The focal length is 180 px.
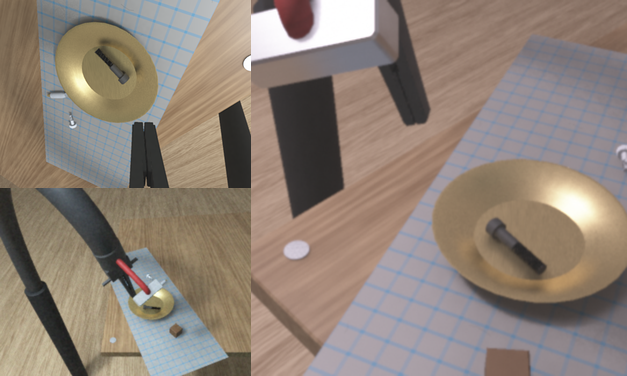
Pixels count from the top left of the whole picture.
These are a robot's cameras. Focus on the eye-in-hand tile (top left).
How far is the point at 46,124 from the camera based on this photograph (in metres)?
0.42

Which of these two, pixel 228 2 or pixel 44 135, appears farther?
pixel 44 135

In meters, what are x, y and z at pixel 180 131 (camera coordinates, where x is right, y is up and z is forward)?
(0.092, -0.063, 0.304)

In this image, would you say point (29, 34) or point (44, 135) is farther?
point (44, 135)

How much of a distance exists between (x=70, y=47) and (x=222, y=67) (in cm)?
20.7

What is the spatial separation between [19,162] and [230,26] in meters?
0.65

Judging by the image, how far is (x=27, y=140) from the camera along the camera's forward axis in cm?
48.4

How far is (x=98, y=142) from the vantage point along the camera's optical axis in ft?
1.28

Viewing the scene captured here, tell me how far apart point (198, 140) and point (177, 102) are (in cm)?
121.9

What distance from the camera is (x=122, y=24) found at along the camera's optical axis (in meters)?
0.24

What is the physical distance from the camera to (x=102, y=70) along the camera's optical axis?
284mm

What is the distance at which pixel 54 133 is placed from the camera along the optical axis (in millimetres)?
426

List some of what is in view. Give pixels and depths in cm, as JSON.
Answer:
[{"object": "bolt", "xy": [113, 67], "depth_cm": 26.1}, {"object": "plug", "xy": [57, 95], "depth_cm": 33.7}, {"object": "plate", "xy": [97, 75], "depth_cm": 29.3}]

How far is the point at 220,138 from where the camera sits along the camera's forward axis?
1.28 meters

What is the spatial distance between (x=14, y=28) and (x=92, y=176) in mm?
374

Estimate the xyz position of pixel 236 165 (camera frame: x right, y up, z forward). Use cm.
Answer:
(30.5, -19.7, 50.1)

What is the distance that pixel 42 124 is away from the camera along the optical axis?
0.42m

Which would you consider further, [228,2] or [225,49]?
[225,49]
